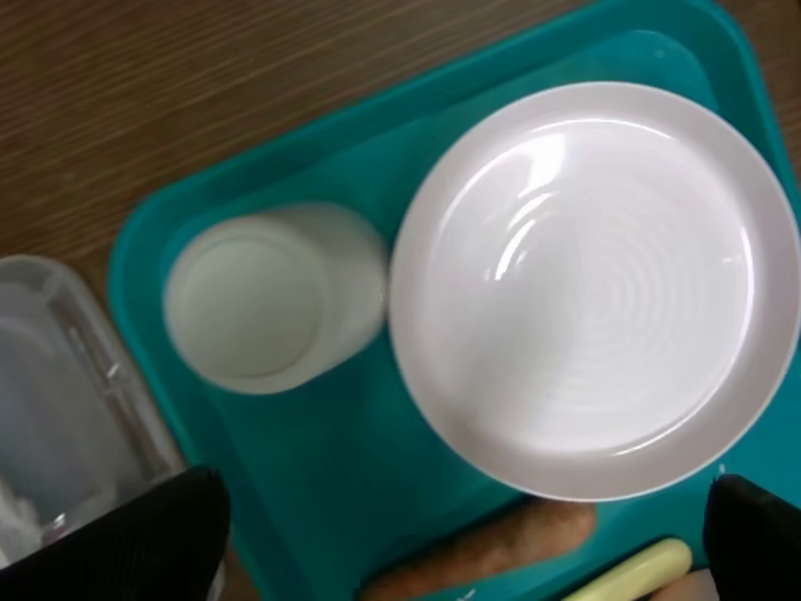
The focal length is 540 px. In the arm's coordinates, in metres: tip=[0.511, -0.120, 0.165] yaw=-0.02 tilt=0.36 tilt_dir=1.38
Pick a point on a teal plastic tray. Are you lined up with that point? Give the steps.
Teal plastic tray: at (351, 484)
Where the gripper would land: (445, 342)
Error right in the picture ≈ -0.046 m
Error up in the picture ≈ -0.074 m
Picture right, in the arm's axes = (cos(yaw), sin(yaw)) = (cos(-0.02), sin(-0.02)) = (1.000, -0.020)
Picture up, in the arm's axes = (-sin(yaw), cos(yaw)) = (0.020, 1.000)
Move = error right × picture right + error up × picture up = -0.046 × (1.000, -0.020) + (-0.074) × (0.020, 1.000) = (-0.047, -0.073) m
Target = tip + move = (0.511, -0.120) + (-0.047, -0.073) = (0.464, -0.193) m
Length of the move = √((-0.047)² + (-0.073)²) = 0.087 m
Lined up (within 0.02 m)? 0.087 ≥ 0.02, so no
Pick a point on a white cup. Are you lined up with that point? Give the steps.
White cup: at (276, 282)
Where the gripper would land: (445, 342)
Error right in the picture ≈ -0.055 m
Error up in the picture ≈ 0.031 m
Picture right, in the arm's axes = (cos(yaw), sin(yaw)) = (cos(-0.02), sin(-0.02)) = (1.000, -0.020)
Picture up, in the arm's axes = (-sin(yaw), cos(yaw)) = (0.020, 1.000)
Move = error right × picture right + error up × picture up = -0.055 × (1.000, -0.020) + 0.031 × (0.020, 1.000) = (-0.054, 0.032) m
Target = tip + move = (0.511, -0.120) + (-0.054, 0.032) = (0.457, -0.088) m
Length of the move = √((-0.054)² + 0.032²) = 0.063 m
Lined up (within 0.02 m)? 0.063 ≥ 0.02, so no
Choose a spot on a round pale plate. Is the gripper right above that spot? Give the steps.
Round pale plate: at (598, 284)
Where the gripper would land: (445, 342)
Error right in the picture ≈ 0.072 m
Error up in the picture ≈ 0.025 m
Picture right, in the arm's axes = (cos(yaw), sin(yaw)) = (cos(-0.02), sin(-0.02)) = (1.000, -0.020)
Picture up, in the arm's axes = (-sin(yaw), cos(yaw)) = (0.020, 1.000)
Move = error right × picture right + error up × picture up = 0.072 × (1.000, -0.020) + 0.025 × (0.020, 1.000) = (0.072, 0.024) m
Target = tip + move = (0.511, -0.120) + (0.072, 0.024) = (0.583, -0.096) m
Length of the move = √(0.072² + 0.024²) = 0.076 m
Lined up (within 0.02 m)? 0.076 ≥ 0.02, so no
